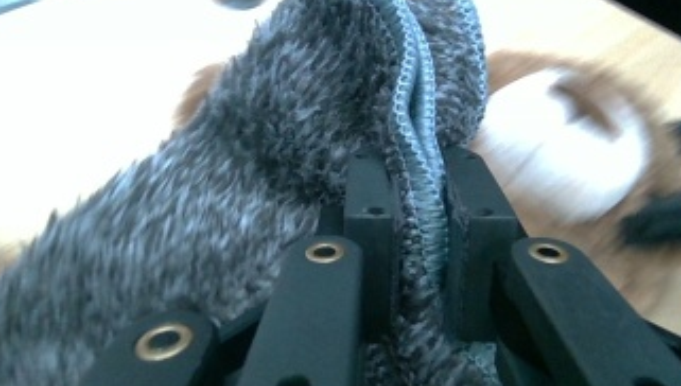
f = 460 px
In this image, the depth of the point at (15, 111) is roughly 31.5 centimetres.
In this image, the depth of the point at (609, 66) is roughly 34.4 centimetres.
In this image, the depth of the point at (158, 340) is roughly 6.4 centimetres.
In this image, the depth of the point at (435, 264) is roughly 9.2 centimetres.
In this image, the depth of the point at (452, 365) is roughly 8.6 centimetres.
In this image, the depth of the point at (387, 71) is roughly 10.6 centimetres.
